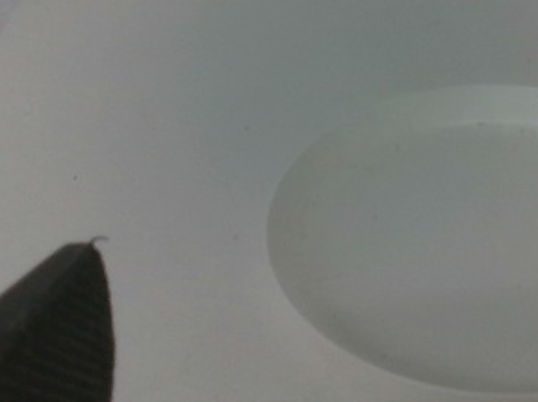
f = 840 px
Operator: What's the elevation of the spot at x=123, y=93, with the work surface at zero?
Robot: ~0.0 cm
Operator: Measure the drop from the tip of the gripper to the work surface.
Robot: ~15.4 cm
